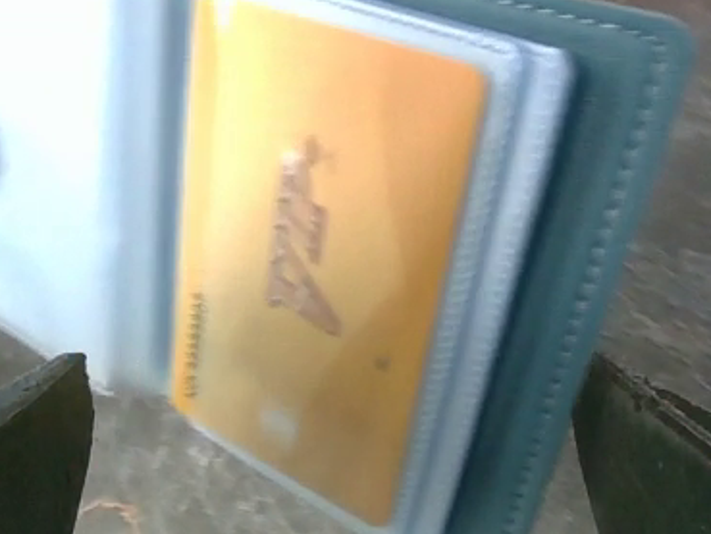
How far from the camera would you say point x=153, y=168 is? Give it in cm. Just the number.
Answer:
15.5
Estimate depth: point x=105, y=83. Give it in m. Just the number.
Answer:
0.150
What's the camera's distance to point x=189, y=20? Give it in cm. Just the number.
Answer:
14.1
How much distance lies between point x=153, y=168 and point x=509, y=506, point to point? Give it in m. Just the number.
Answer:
0.087
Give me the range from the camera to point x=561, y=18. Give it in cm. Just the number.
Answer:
10.6
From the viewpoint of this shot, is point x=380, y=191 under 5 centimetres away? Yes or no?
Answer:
No
